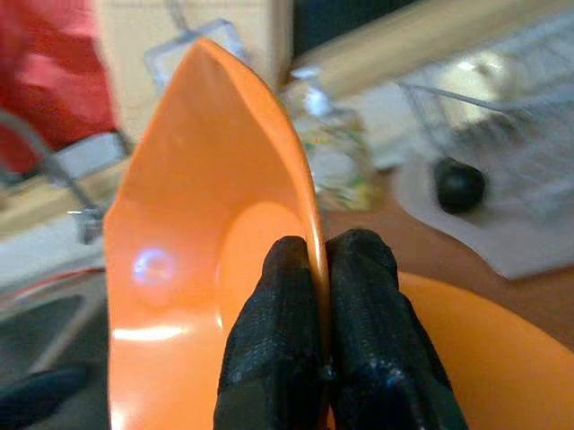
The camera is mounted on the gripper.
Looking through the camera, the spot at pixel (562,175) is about 31.1cm away.
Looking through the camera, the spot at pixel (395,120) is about 52.6cm away.
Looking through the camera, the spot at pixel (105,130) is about 63.6cm away.
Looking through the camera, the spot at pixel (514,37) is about 47.3cm away.
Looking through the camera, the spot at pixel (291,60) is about 55.9cm away.
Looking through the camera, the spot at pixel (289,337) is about 6.1cm away.
